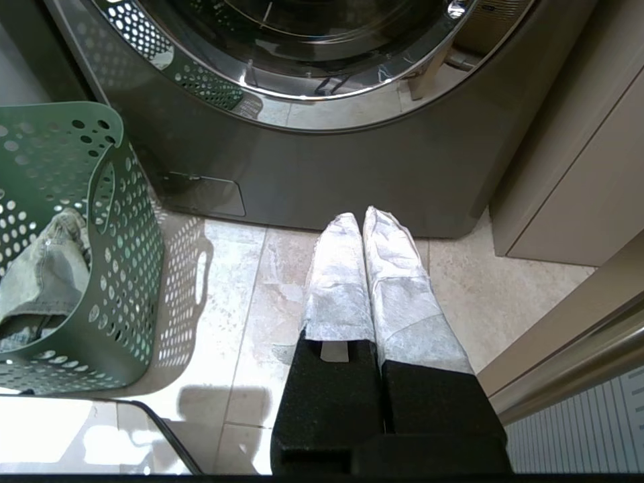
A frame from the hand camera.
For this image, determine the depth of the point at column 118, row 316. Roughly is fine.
61cm
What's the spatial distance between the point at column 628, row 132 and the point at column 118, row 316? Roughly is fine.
73cm
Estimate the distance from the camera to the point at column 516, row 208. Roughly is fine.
77cm
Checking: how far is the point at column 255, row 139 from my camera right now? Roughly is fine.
68cm
